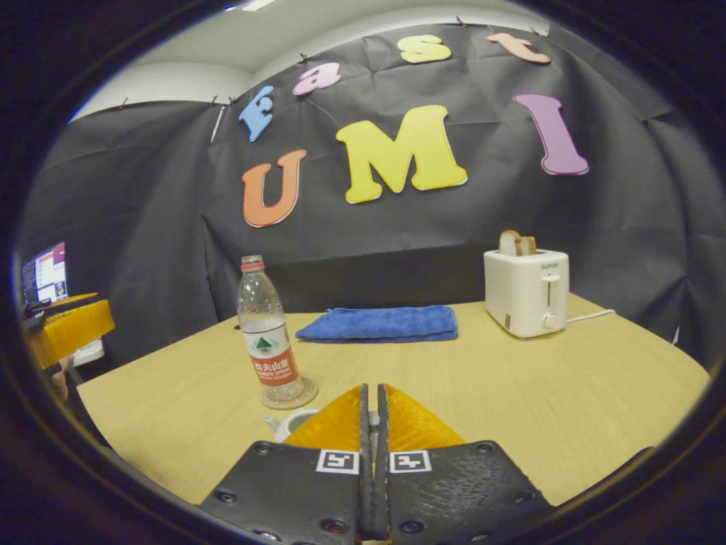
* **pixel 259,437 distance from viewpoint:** 21 centimeters
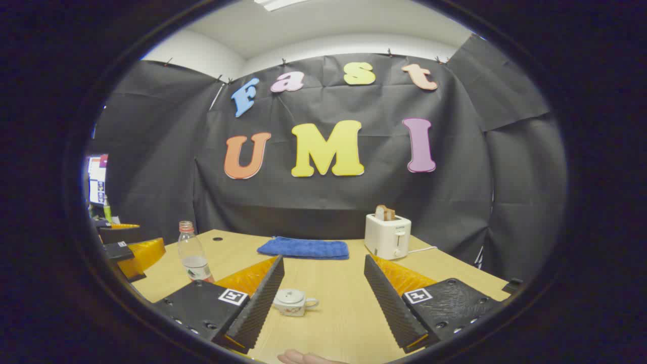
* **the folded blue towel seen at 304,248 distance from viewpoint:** 60 centimeters
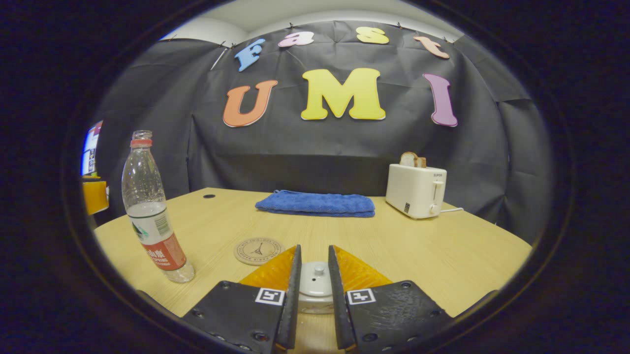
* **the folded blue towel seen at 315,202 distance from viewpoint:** 48 centimeters
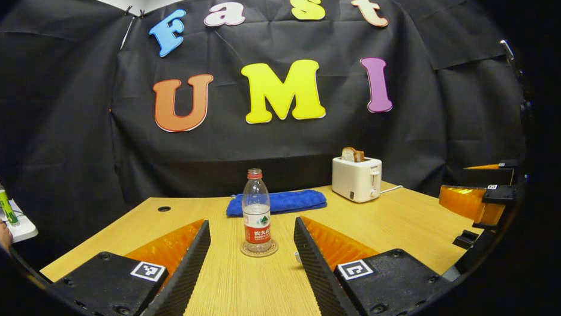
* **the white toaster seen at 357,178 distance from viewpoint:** 60 centimeters
